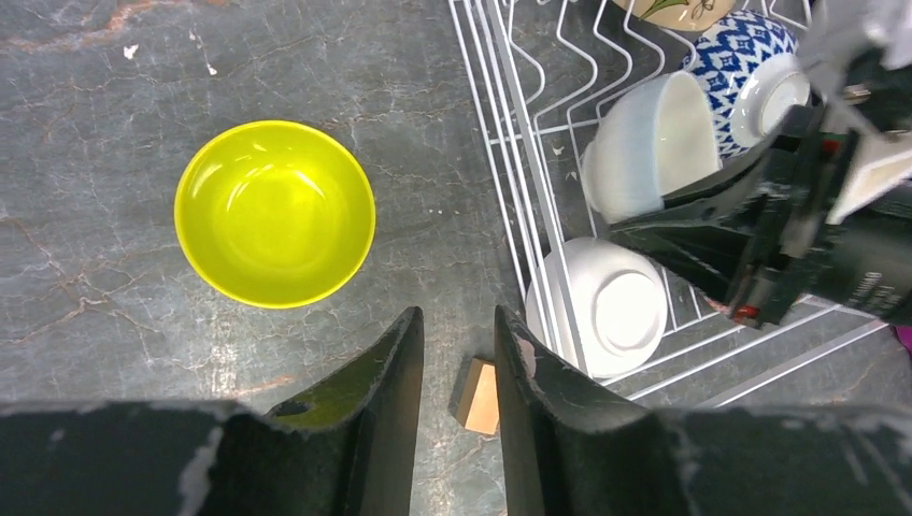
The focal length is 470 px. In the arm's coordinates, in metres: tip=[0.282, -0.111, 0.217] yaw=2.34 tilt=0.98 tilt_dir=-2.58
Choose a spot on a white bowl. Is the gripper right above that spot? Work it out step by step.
White bowl: at (651, 155)
Going straight down, the gripper lands at: (375, 302)
Offset right in the image ≈ 0.134 m
Offset up in the image ≈ 0.083 m
Image right, in the arm's axes = (cos(yaw), sin(yaw)) = (cos(2.34), sin(2.34)) = (-0.696, 0.718)
Image up, in the arm's axes = (-sin(yaw), cos(yaw)) = (-0.718, -0.696)
Move = offset right × image right + offset up × image up = 0.134 × (-0.696, 0.718) + 0.083 × (-0.718, -0.696) = (-0.153, 0.038) m
New position = tip + move = (0.282, -0.111) + (-0.153, 0.038) = (0.129, -0.073) m
Length of the move = √((-0.153)² + 0.038²) = 0.158 m
Lined up (within 0.02 m)? 0.158 ≥ 0.02, so no
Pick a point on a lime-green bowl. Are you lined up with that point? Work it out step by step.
Lime-green bowl: at (273, 199)
Going straight down, the gripper lands at: (375, 302)
Offset right in the image ≈ -0.071 m
Offset up in the image ≈ 0.072 m
Image right, in the arm's axes = (cos(yaw), sin(yaw)) = (cos(2.34), sin(2.34)) = (-0.696, 0.718)
Image up, in the arm's axes = (-sin(yaw), cos(yaw)) = (-0.718, -0.696)
Move = offset right × image right + offset up × image up = -0.071 × (-0.696, 0.718) + 0.072 × (-0.718, -0.696) = (-0.002, -0.101) m
New position = tip + move = (0.282, -0.111) + (-0.002, -0.101) = (0.280, -0.212) m
Length of the move = √((-0.002)² + (-0.101)²) = 0.101 m
Lined up (within 0.02 m)? 0.101 ≥ 0.02, so no
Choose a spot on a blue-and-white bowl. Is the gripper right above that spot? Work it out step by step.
Blue-and-white bowl: at (745, 70)
Going straight down, the gripper lands at: (375, 302)
Offset right in the image ≈ 0.245 m
Offset up in the image ≈ 0.164 m
Image right, in the arm's axes = (cos(yaw), sin(yaw)) = (cos(2.34), sin(2.34)) = (-0.696, 0.718)
Image up, in the arm's axes = (-sin(yaw), cos(yaw)) = (-0.718, -0.696)
Move = offset right × image right + offset up × image up = 0.245 × (-0.696, 0.718) + 0.164 × (-0.718, -0.696) = (-0.288, 0.062) m
New position = tip + move = (0.282, -0.111) + (-0.288, 0.062) = (-0.006, -0.049) m
Length of the move = √((-0.288)² + 0.062²) = 0.295 m
Lined up (within 0.02 m)? 0.295 ≥ 0.02, so no
